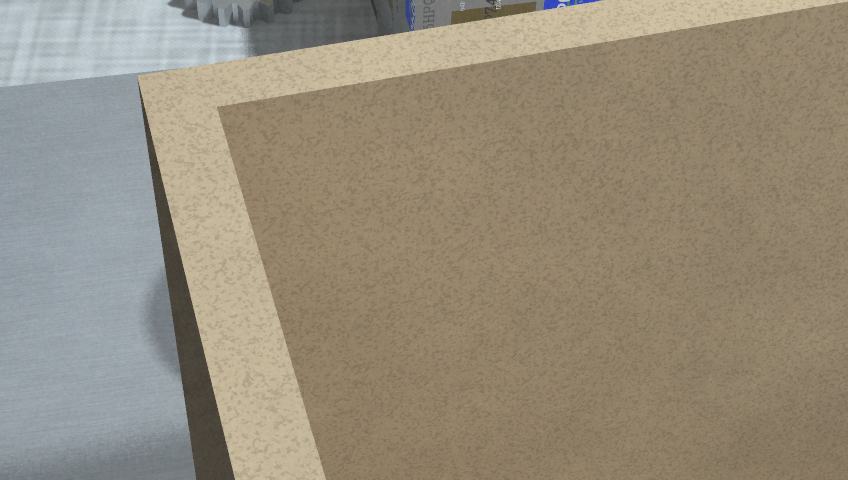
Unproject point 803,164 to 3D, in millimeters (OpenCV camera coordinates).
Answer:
(77, -15, 311)

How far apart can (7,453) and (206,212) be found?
20.3 cm

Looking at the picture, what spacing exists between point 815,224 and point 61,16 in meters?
0.322

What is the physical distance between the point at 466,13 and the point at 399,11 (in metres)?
0.032

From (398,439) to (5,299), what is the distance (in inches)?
6.68

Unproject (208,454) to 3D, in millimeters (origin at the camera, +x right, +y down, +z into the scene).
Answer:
(-37, 37, 267)

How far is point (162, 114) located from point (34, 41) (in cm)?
30.6

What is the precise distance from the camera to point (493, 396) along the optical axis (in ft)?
1.104

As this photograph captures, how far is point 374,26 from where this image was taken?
0.554 meters

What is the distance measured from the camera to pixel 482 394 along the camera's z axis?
0.335 metres

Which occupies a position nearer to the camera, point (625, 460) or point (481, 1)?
point (625, 460)

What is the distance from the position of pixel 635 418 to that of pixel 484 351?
0.052 meters

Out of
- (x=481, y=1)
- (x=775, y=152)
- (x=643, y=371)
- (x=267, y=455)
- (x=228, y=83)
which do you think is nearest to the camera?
(x=267, y=455)

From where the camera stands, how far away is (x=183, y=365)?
30.0 cm

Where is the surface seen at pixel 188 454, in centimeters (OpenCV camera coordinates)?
(-6.4, 5.8, 41.8)

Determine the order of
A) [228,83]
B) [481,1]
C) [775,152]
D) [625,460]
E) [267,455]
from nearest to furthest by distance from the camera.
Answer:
1. [267,455]
2. [228,83]
3. [775,152]
4. [625,460]
5. [481,1]

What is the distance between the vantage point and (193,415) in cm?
29.7

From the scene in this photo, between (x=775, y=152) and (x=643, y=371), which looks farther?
(x=643, y=371)

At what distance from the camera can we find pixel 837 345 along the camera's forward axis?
14.17 inches

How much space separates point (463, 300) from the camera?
31.1 centimetres

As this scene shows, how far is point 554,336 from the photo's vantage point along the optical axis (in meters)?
0.328

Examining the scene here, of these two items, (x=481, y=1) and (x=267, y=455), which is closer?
(x=267, y=455)

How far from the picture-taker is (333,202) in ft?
0.925
